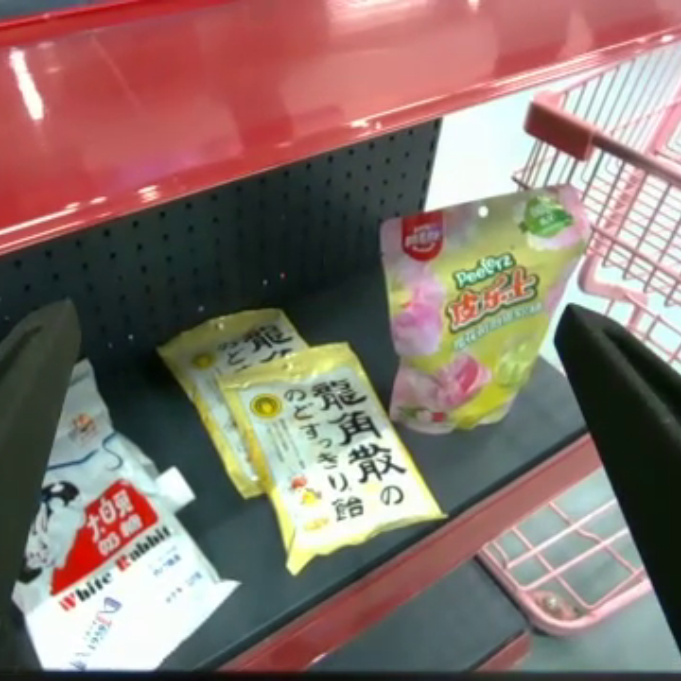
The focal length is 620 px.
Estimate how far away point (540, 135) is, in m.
0.556
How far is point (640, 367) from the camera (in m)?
0.111
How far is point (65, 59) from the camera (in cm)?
12.5
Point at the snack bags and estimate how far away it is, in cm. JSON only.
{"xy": [324, 445], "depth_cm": 51.8}
